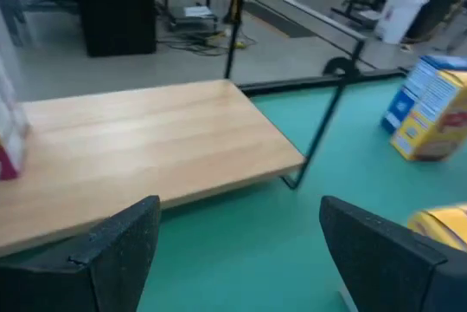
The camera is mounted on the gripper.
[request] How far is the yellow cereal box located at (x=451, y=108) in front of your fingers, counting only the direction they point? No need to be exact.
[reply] 0.25 m
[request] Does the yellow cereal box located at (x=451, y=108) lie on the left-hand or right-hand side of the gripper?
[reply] Right
